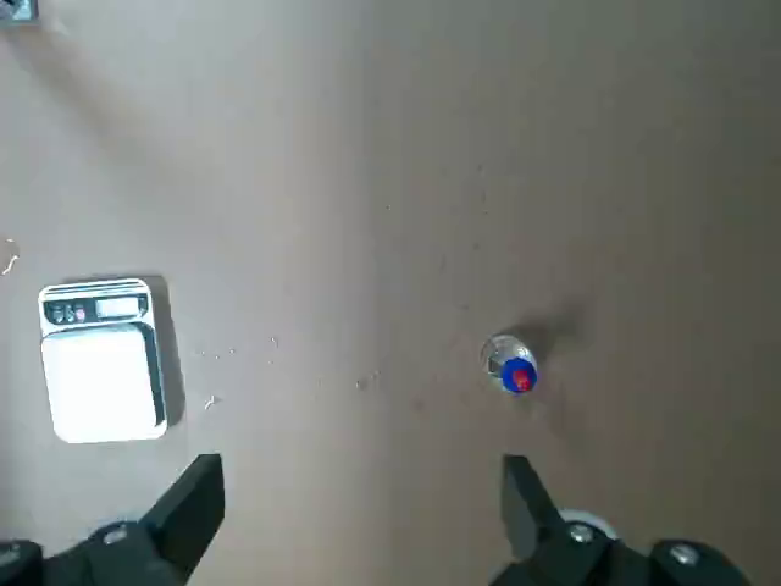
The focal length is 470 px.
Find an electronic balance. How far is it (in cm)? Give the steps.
Location: (99, 344)
Edge pixels: (93, 281), (110, 441)
Span in the image = √((110 − 93)² + (441 − 281)²) = 161 px
Real span ≈ 20.5 cm
Depth = focal length × real span / span in the image = 470 × 20.5 / 161 = 59.8 cm
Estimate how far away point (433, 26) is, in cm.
55.9
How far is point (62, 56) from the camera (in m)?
0.59
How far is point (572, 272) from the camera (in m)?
0.58
